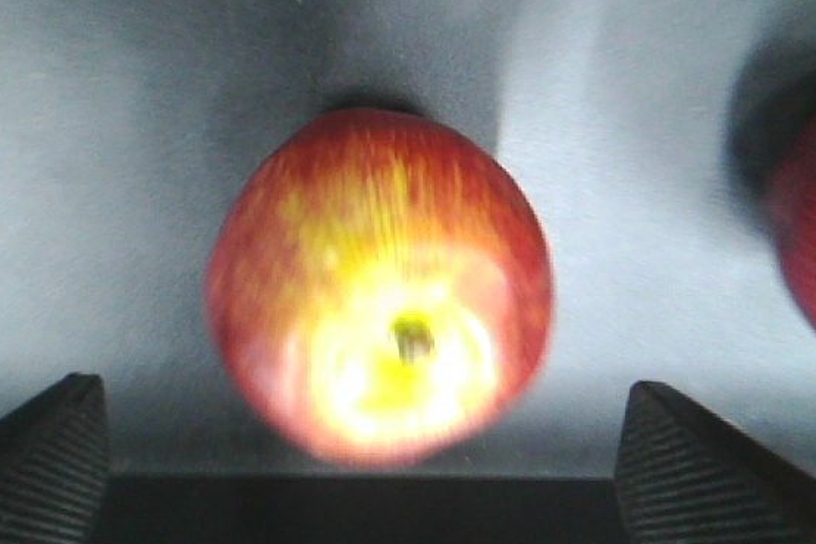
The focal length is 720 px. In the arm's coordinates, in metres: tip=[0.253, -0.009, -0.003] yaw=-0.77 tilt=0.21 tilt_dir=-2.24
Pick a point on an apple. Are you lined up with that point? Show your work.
Apple: pixel (379, 289)
Going straight down, the gripper lands at: (377, 370)
Error right in the image: about 0.000 m
Error up in the image: about 0.016 m
Image right, in the arm's axes = (cos(yaw), sin(yaw)) = (cos(-0.77), sin(-0.77)) = (0.718, -0.696)
Image up, in the arm's axes = (-sin(yaw), cos(yaw)) = (0.696, 0.718)
Move = error right * image right + error up * image up = 0.000 * (0.718, -0.696) + 0.016 * (0.696, 0.718) = (0.011, 0.011) m
Target = tip + move = (0.253, -0.009) + (0.011, 0.011) = (0.264, 0.002) m
Length of the move = sqrt(0.011^2 + 0.011^2) = 0.016 m
Lined up (within 0.02 m)? 0.016 < 0.02, so yes
